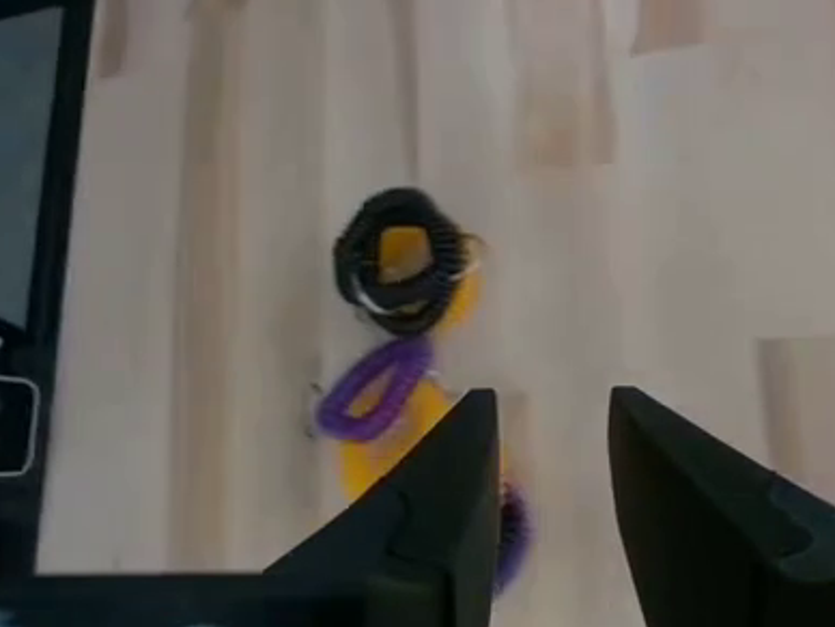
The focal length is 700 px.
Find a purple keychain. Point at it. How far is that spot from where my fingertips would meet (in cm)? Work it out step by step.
Where the fingertips would meet: at (568, 428), depth: about 10.9 cm
Purple keychain: at (401, 356), depth: about 28.6 cm
Forward = object depth - fingertip depth = 28.6 - 10.9 = 17.7 cm
Right of the fingertips: about -5.1 cm
Down from the fingertips: about 0.1 cm
Distance = sqrt(forward^2 + right^2 + down^2) = sqrt(17.7^2 + (-5.1)^2 + 0.1^2) = 18.4 cm
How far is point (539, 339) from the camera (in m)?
0.28
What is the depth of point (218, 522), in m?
0.30
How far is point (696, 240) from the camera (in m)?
0.28
